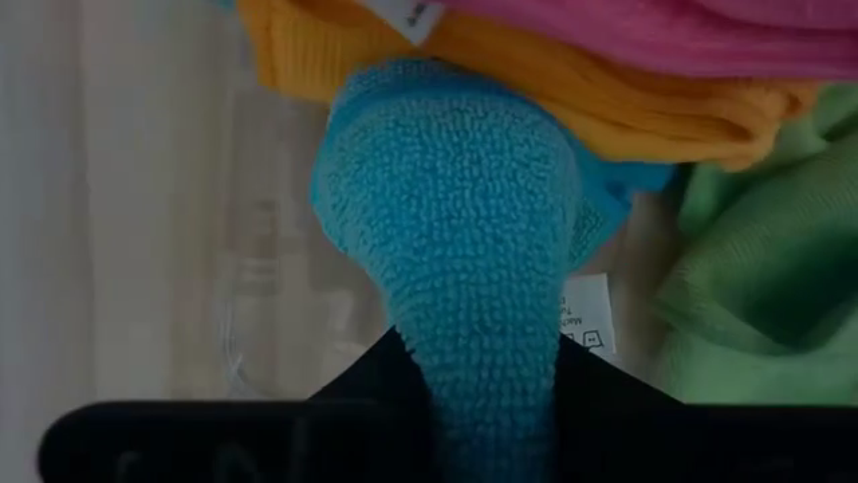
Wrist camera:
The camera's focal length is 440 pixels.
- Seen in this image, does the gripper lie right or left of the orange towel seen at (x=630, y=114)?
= left
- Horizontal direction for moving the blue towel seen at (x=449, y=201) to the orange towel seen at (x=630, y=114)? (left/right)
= right
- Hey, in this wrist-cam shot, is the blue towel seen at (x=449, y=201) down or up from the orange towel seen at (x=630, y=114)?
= down
